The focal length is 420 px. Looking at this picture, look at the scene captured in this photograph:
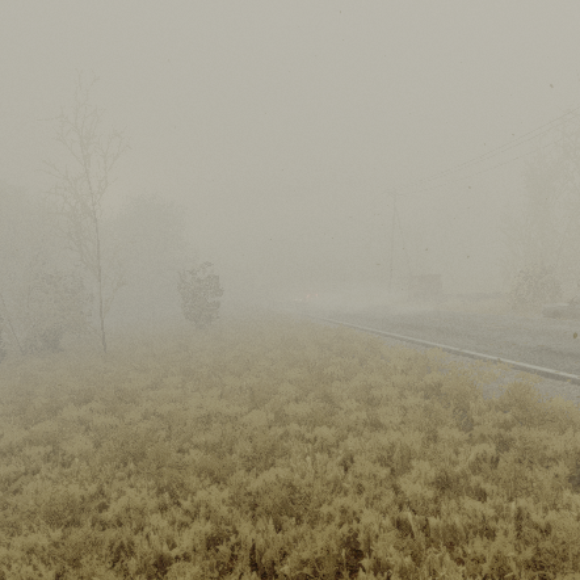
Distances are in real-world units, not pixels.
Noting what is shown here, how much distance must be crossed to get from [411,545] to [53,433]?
8305 mm

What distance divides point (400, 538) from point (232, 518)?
2.15 m

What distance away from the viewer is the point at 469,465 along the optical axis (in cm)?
621

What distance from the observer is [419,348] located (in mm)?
16082

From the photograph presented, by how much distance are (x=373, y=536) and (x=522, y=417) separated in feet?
14.1

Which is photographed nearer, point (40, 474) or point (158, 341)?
point (40, 474)

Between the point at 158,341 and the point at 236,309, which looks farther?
the point at 236,309

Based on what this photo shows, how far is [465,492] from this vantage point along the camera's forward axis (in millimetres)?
5440

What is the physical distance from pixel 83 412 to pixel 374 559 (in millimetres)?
9218

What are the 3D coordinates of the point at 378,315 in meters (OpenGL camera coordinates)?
(6.05, -1.78, -27.68)

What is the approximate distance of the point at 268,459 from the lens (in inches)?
280

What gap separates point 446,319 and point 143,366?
49.2 feet

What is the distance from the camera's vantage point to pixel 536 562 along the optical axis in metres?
3.96

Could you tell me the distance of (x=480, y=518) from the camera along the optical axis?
4.76m

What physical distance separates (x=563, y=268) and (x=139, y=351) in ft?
81.7

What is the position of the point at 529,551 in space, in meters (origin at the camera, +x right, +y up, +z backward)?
(2.34, -2.56, -3.82)

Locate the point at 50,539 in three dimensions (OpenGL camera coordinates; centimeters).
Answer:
(-311, -331, -578)

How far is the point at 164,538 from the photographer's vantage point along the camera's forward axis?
5221 millimetres

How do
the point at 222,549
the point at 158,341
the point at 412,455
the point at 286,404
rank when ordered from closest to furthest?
the point at 222,549, the point at 412,455, the point at 286,404, the point at 158,341

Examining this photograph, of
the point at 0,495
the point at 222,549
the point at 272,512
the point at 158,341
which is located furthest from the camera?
the point at 158,341

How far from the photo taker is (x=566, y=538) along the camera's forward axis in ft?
12.5
